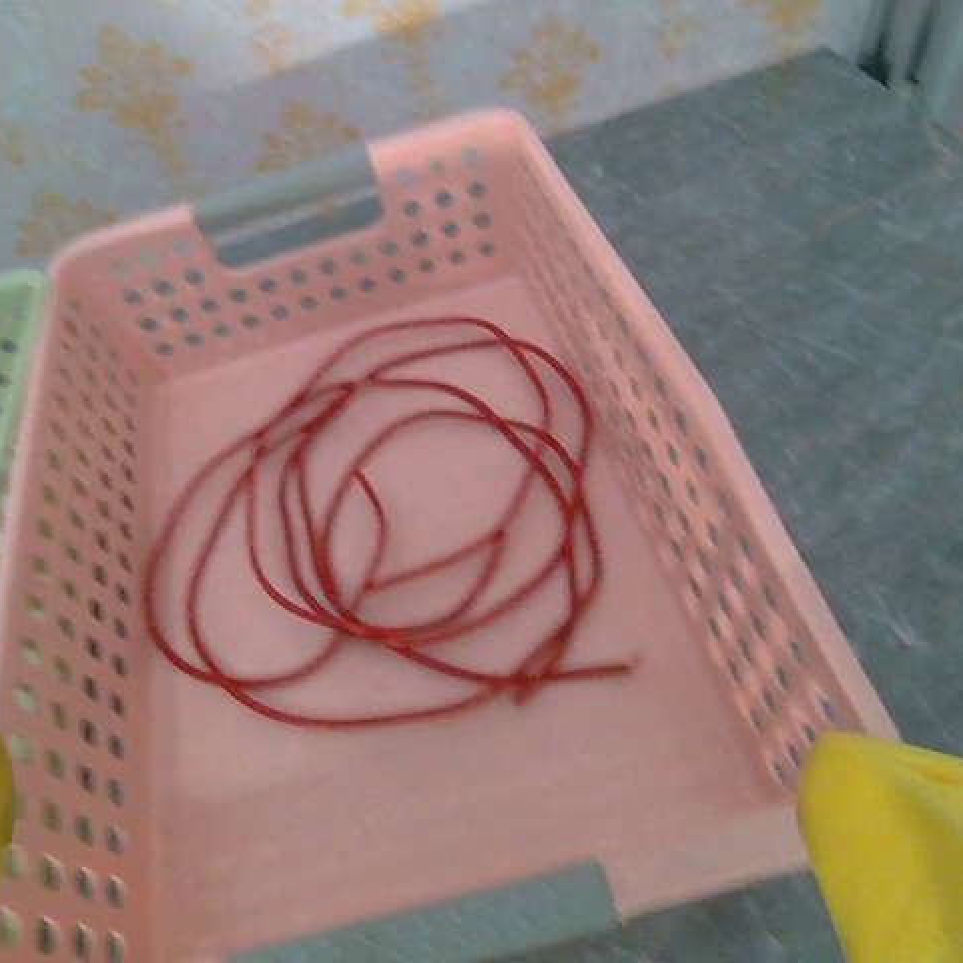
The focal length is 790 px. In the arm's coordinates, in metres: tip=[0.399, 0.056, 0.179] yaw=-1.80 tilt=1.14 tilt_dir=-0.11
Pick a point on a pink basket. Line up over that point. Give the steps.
Pink basket: pixel (189, 827)
Where the gripper would land: (507, 896)
Gap right in the picture ≈ -0.114 m
Gap up in the picture ≈ 0.039 m
Picture right, in the arm's axes = (cos(yaw), sin(yaw)) = (cos(-1.80), sin(-1.80)) = (-0.227, -0.974)
Picture up, in the arm's axes = (-sin(yaw), cos(yaw)) = (0.974, -0.227)
Move = gap right × picture right + gap up × picture up = -0.114 × (-0.227, -0.974) + 0.039 × (0.974, -0.227) = (0.064, 0.102) m
New position = tip + move = (0.399, 0.056) + (0.064, 0.102) = (0.463, 0.158) m
Distance to move = √(0.064² + 0.102²) = 0.120 m
Lined up before moving (within 0.02 m)? 0.120 ≥ 0.02, so no
